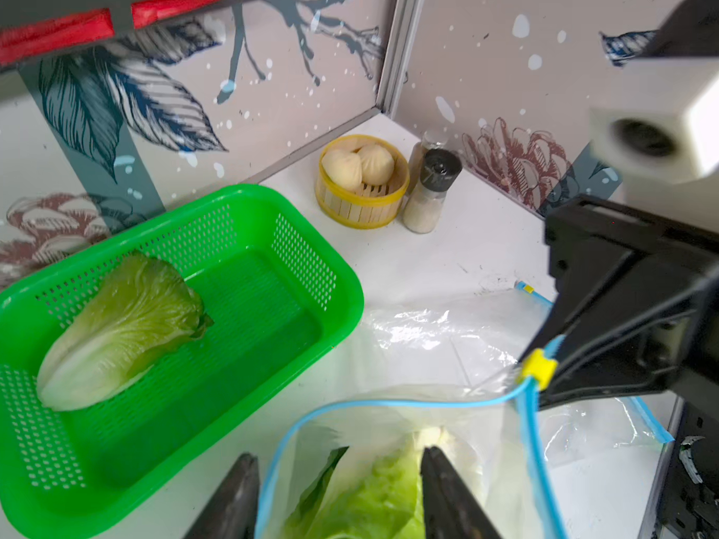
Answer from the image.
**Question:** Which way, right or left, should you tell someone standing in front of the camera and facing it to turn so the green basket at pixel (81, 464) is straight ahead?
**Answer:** right

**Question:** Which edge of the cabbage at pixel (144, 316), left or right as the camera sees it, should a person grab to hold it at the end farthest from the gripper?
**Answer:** left

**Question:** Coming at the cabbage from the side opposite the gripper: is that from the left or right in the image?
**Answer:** left

